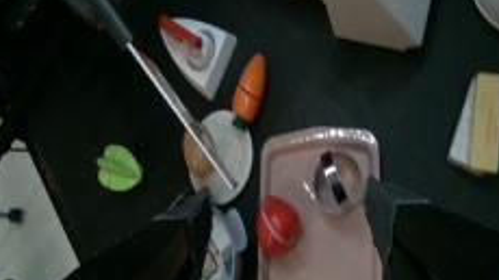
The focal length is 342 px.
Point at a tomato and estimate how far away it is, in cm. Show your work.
Position in the image: (276, 224)
Edge pixels: (256, 227), (300, 227)
Size in pixels = 300 - 256 = 44 px
Physical size: about 5.1 cm
Distance = focal length * physical size / size in pixels = 342 * 5.1 / 44 = 39.6 cm
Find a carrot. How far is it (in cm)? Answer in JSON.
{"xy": [250, 85], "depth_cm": 44.8}
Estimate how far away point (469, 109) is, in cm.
35.6
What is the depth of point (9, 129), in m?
0.625
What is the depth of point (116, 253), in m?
0.094
